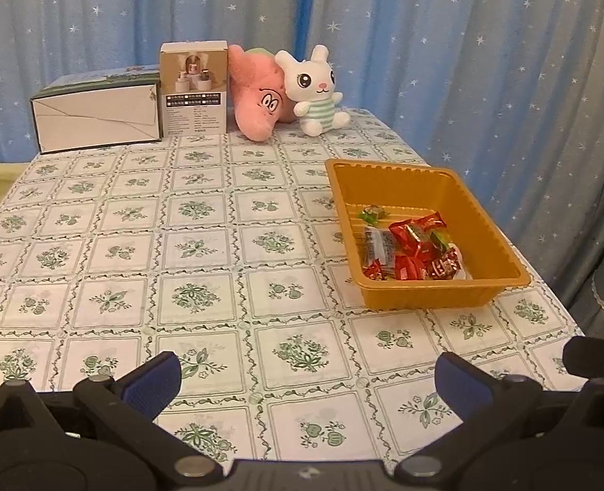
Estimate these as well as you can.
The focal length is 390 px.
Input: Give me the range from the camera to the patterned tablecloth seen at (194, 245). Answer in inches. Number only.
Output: 19.5
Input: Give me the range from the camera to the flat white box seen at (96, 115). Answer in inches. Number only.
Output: 26.2
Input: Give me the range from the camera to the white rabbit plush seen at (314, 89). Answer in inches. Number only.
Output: 29.2
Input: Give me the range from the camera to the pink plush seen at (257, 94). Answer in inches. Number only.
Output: 29.7
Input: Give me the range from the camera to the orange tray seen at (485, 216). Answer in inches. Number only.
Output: 19.4
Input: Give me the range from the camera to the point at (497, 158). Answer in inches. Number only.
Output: 44.5
